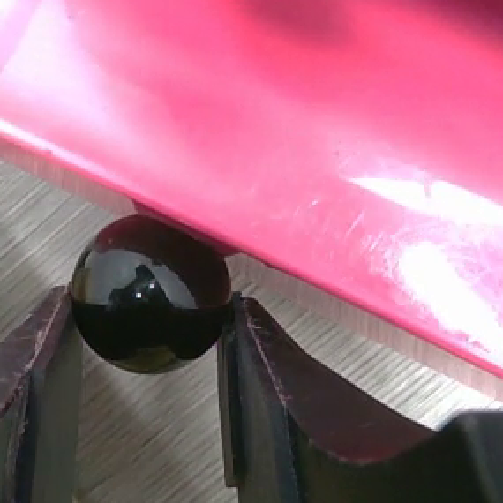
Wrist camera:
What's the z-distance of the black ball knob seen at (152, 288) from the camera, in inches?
Depth: 5.1 in.
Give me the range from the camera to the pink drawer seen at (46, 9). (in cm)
16.9 cm or so.
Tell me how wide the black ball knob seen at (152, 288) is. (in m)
My estimate is 0.031 m.
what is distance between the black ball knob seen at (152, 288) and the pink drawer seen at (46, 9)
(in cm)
approx 8.1 cm
